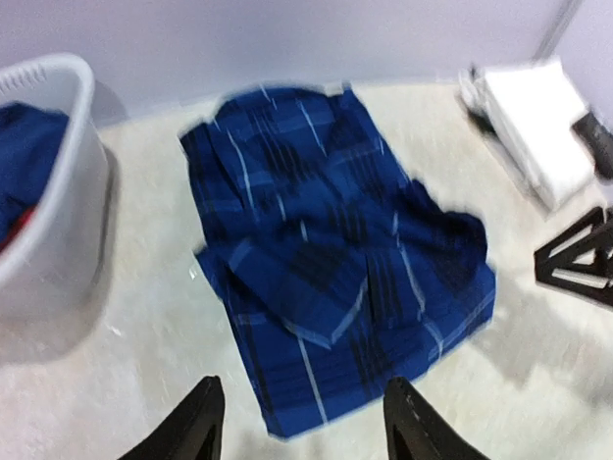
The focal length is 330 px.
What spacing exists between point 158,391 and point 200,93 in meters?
0.411

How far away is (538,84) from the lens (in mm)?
447

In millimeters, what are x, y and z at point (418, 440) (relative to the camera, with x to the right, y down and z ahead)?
(26, 50, 65)

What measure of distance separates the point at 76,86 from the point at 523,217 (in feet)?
1.969

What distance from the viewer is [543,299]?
36.2 cm

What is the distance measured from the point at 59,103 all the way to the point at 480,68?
2.432 feet

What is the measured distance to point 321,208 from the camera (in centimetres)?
27.9

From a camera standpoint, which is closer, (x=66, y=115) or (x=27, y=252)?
(x=27, y=252)

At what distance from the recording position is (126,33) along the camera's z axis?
335 mm

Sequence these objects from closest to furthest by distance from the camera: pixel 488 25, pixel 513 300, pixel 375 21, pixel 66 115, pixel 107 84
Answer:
pixel 66 115 < pixel 513 300 < pixel 107 84 < pixel 375 21 < pixel 488 25

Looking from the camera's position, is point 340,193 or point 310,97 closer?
point 340,193

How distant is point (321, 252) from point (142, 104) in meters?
0.380

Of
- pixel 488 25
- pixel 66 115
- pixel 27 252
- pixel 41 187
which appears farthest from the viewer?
pixel 488 25

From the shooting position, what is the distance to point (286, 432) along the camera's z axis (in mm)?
245

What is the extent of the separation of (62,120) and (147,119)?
0.151m

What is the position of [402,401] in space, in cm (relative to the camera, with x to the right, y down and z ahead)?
(2.6, 4.6, 7.9)

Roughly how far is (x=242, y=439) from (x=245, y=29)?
48.5 cm

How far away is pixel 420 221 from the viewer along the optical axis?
0.297 meters

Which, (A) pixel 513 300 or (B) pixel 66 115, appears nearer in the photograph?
(B) pixel 66 115

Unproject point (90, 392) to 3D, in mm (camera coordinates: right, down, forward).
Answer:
(-211, 162, 255)

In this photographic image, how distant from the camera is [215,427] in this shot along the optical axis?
0.086 m

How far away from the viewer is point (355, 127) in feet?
1.273

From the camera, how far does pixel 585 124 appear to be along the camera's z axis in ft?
0.584
